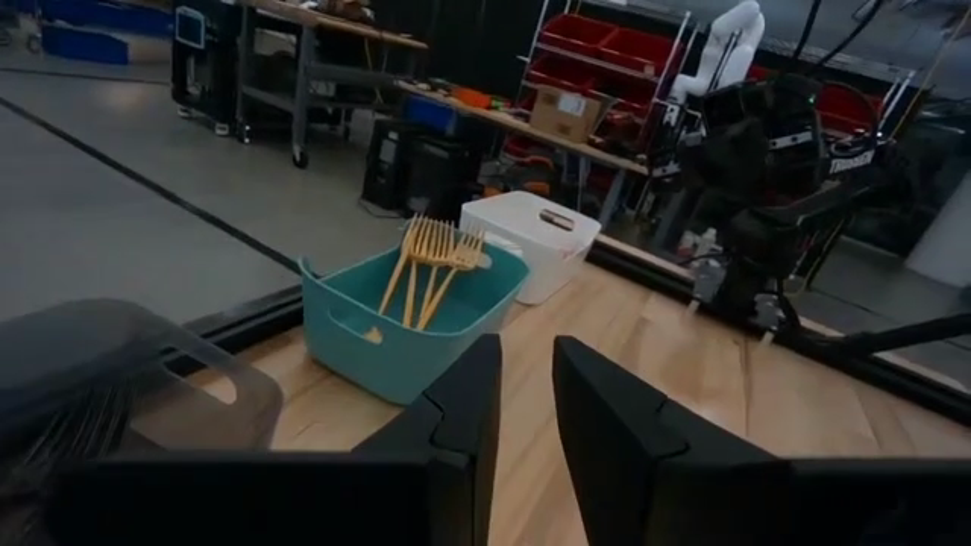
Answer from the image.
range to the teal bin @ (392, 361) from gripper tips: 240 mm
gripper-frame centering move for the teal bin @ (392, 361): left 76 mm / down 112 mm
